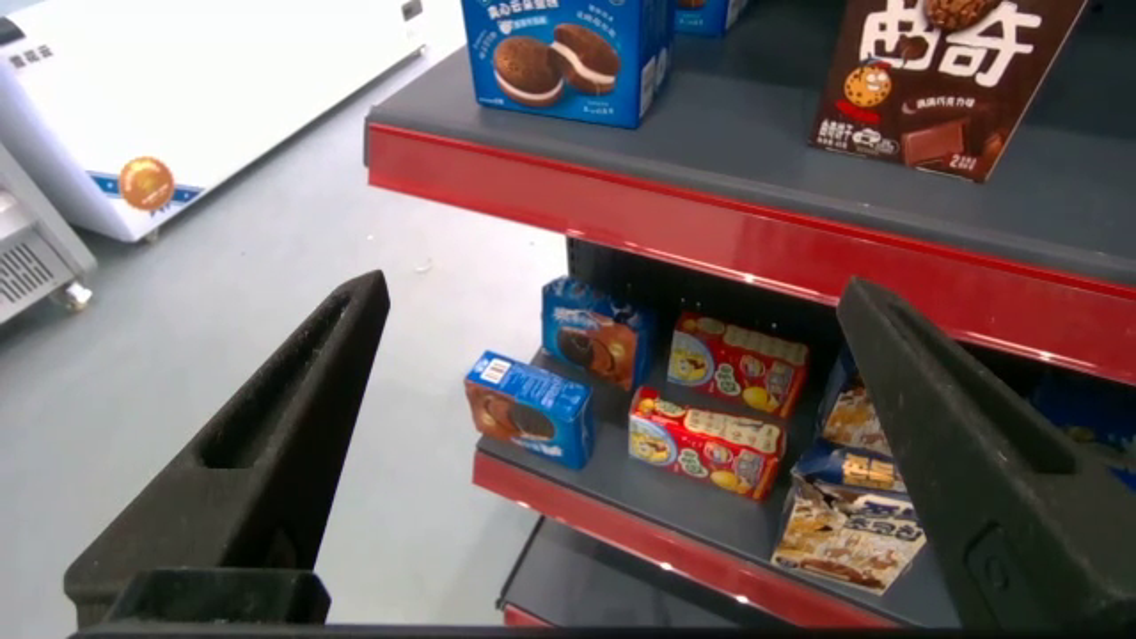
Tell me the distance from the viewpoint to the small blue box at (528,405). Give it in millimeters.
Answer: Roughly 587 millimeters
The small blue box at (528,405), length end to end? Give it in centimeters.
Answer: Roughly 13.8 centimeters
